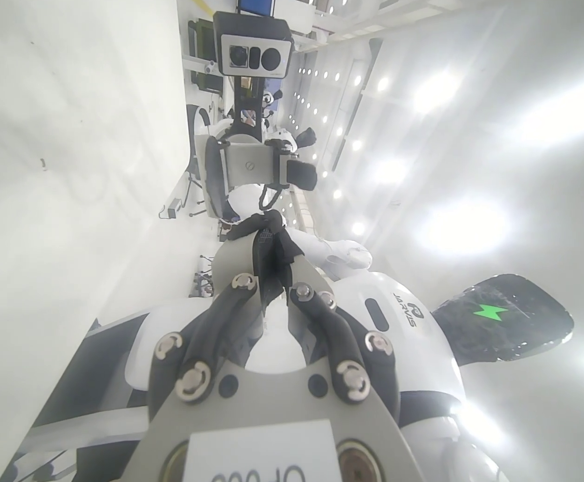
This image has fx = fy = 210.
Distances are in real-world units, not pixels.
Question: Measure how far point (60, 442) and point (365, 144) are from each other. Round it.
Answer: about 20 ft

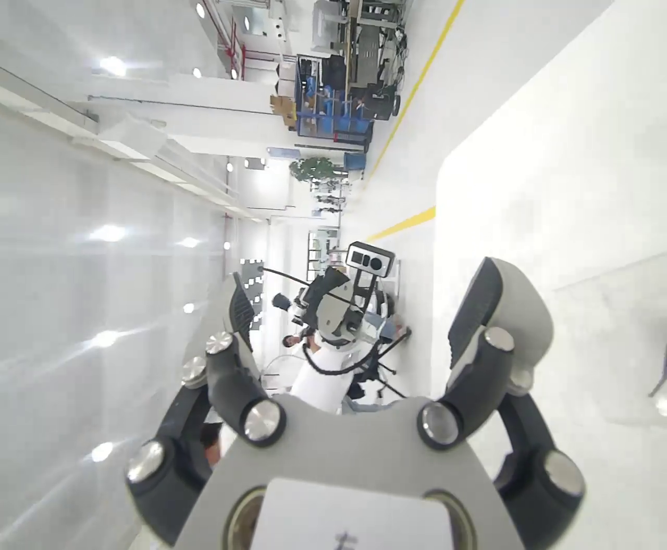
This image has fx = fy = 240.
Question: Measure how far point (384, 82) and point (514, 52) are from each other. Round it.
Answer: about 10 ft

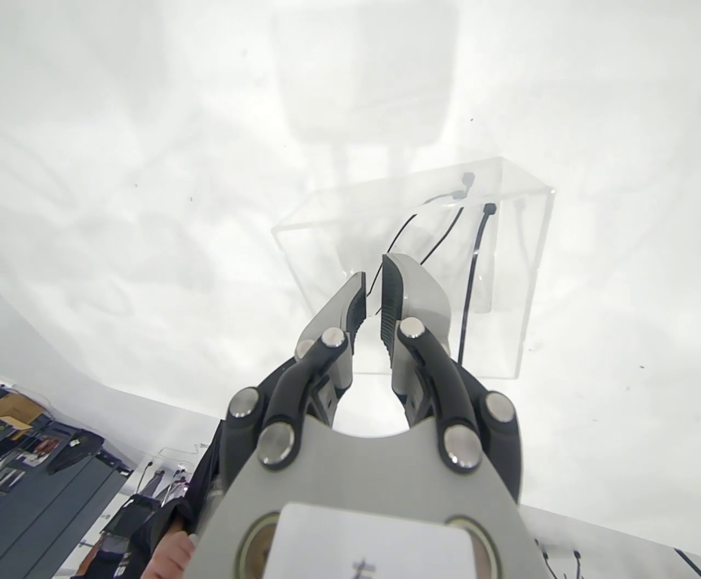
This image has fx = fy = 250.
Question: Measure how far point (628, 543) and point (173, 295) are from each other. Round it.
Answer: about 14 ft

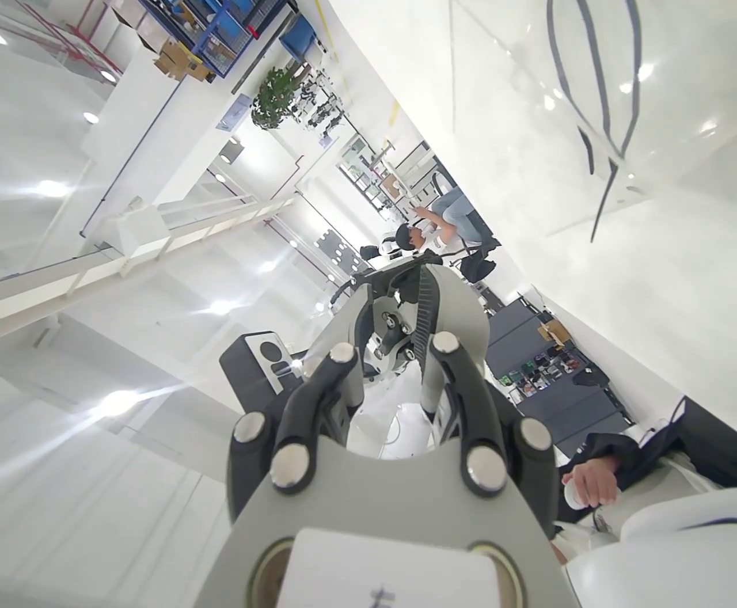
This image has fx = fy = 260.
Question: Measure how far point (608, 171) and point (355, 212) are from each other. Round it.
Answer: about 23 ft

